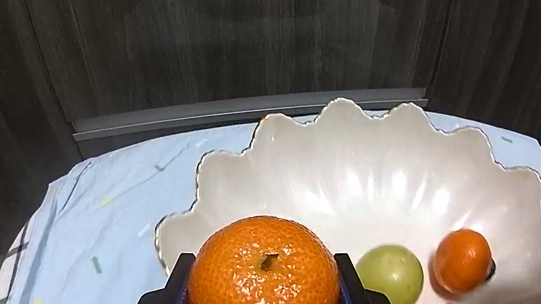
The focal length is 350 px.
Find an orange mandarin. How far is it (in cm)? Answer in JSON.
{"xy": [263, 287], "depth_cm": 8.5}
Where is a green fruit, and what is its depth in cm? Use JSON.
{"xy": [392, 276], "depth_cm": 18.8}
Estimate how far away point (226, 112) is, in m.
0.491
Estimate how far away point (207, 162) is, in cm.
23.1
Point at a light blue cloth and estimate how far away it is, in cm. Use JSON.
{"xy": [98, 236], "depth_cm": 26.3}
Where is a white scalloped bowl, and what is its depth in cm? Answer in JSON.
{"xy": [380, 174], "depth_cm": 27.7}
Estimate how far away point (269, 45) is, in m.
0.442
